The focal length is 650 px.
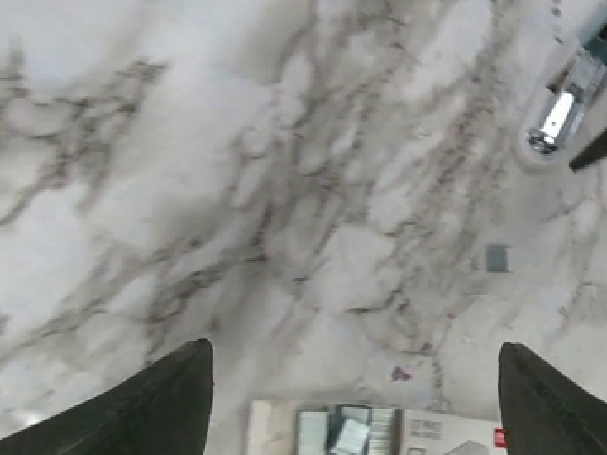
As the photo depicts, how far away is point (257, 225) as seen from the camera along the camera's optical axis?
0.948 feet

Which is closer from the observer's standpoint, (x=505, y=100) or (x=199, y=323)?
(x=199, y=323)

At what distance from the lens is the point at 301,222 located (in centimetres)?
29.3

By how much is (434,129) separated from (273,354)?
0.131 m

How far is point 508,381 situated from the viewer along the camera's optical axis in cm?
13.2

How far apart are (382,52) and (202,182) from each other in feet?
0.351

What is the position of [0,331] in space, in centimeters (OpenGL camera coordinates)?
(-11.6, -4.1, -26.2)

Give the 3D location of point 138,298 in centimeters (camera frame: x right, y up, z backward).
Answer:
(-6.7, -3.0, -27.4)

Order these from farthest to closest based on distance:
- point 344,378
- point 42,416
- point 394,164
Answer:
point 394,164
point 344,378
point 42,416

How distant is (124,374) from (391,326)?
11.6 cm

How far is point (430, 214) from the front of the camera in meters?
0.307

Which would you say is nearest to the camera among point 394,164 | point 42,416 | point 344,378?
point 42,416

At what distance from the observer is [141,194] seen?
11.07 inches

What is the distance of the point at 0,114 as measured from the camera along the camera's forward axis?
0.275 meters

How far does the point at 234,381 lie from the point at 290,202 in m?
0.081

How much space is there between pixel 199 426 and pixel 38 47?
201 millimetres

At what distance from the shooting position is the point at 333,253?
0.964 feet

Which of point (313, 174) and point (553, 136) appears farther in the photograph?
point (553, 136)

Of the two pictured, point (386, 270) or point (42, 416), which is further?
point (386, 270)

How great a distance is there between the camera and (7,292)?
0.265 metres

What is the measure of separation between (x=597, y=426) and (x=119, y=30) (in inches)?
10.21

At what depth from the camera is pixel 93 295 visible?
0.889 ft

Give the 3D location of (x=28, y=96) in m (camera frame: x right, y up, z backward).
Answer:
(-0.109, 0.052, -0.278)
